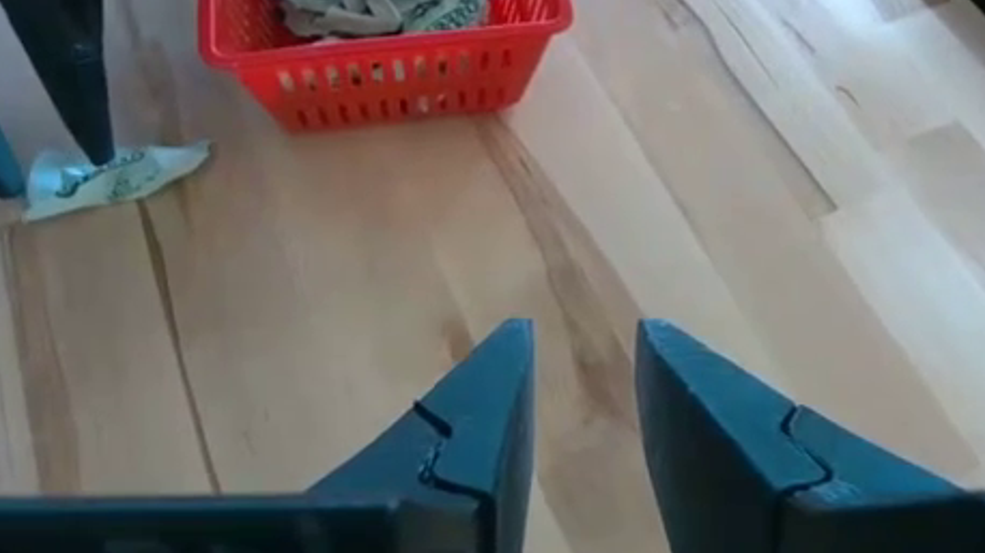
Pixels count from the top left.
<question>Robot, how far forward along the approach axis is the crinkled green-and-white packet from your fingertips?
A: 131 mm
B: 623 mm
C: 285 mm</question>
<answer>A</answer>
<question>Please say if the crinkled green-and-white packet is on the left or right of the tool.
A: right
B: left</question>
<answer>B</answer>
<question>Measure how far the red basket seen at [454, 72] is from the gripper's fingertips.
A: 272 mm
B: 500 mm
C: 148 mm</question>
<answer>C</answer>
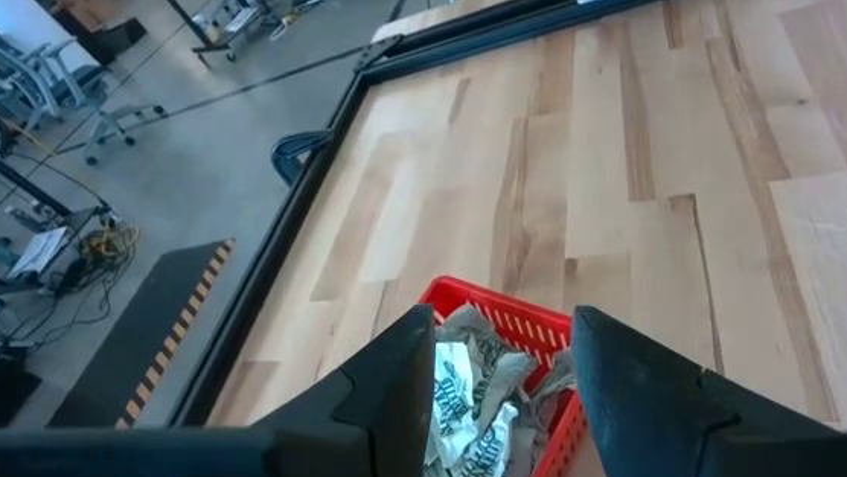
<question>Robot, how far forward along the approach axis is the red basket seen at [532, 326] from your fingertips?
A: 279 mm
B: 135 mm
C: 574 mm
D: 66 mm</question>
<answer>B</answer>
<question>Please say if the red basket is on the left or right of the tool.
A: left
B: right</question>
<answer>B</answer>
